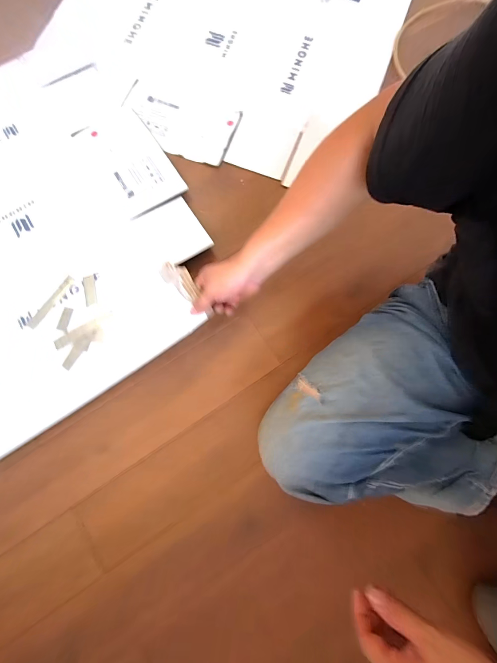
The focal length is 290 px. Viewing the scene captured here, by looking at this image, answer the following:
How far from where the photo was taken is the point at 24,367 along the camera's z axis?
0.54 meters

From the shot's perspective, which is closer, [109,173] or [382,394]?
[382,394]

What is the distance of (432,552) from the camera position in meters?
0.50

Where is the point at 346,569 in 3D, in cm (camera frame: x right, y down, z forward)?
(17.3, 41.6, 49.7)

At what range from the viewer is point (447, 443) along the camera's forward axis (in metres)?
0.41

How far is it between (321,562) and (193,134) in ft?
2.95

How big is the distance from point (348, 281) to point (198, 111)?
52.0cm

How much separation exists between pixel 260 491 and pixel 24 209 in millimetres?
751

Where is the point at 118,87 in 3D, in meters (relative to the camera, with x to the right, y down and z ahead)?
(-0.301, -0.565, 0.666)

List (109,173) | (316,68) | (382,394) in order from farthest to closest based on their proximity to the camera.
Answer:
1. (316,68)
2. (109,173)
3. (382,394)

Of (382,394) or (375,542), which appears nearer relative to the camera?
(382,394)

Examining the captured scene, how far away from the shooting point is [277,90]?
26.63 inches

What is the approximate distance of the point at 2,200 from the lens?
2.035 feet

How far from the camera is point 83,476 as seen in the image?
0.52 m

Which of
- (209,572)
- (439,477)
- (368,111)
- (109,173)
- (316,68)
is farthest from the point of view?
(316,68)

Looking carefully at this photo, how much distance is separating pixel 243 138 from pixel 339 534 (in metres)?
0.84

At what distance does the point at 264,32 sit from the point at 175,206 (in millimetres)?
524

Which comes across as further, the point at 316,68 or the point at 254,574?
the point at 316,68

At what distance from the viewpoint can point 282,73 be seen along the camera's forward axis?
2.230 ft

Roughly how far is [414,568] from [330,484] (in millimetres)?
270

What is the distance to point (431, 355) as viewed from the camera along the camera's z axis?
40.6cm

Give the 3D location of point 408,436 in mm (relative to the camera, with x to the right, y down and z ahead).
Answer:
(221, 145, 389)

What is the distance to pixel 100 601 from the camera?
0.49m
